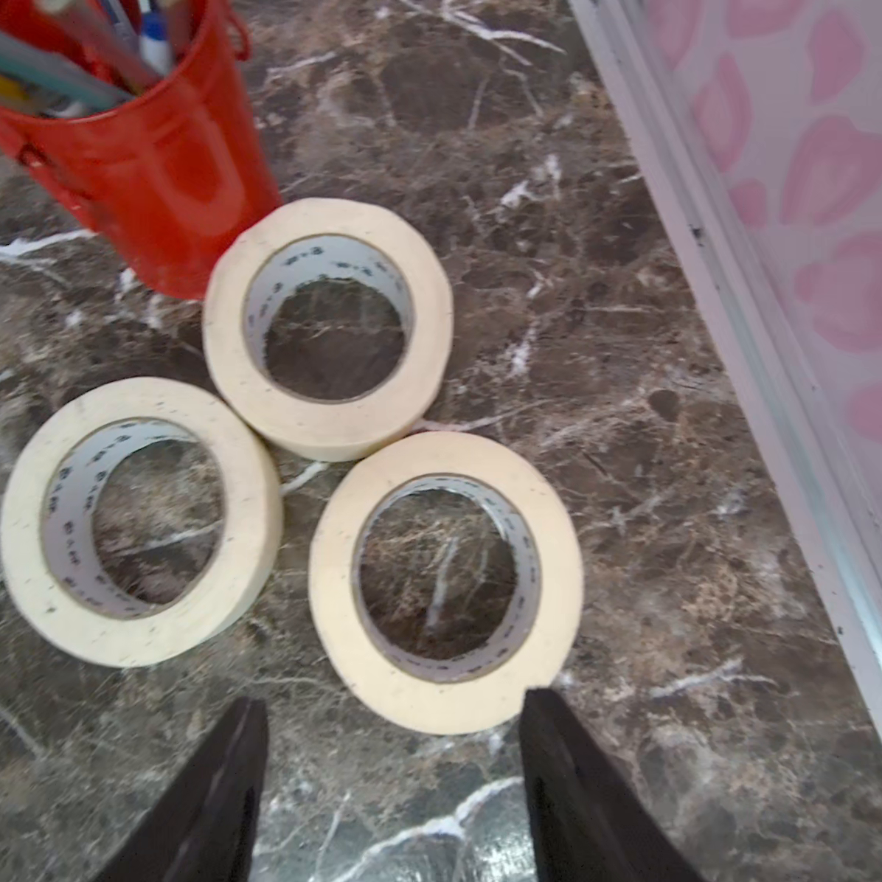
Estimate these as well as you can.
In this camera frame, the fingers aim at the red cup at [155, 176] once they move up.
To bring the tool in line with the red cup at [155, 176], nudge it left.
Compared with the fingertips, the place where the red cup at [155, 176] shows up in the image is higher.
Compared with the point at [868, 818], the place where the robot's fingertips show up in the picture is higher.
